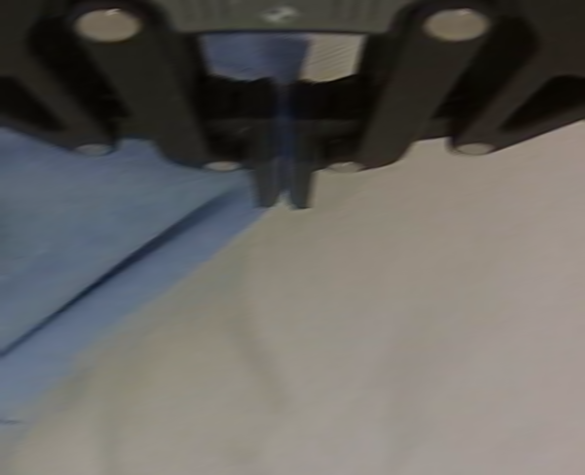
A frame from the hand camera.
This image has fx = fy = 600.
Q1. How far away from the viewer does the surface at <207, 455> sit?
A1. Depth: 11.7in.

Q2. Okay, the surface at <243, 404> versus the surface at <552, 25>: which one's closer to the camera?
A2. The surface at <552, 25>, I think.

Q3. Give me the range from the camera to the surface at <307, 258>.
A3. Somewhere near 9.8in.

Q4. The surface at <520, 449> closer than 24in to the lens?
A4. yes

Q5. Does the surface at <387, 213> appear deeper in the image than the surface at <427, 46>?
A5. yes

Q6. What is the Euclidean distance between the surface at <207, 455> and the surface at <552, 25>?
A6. Roughly 11.1in in a straight line.

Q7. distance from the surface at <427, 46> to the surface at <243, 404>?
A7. About 9.6in.

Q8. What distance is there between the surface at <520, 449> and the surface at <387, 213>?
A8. Roughly 10.0in.

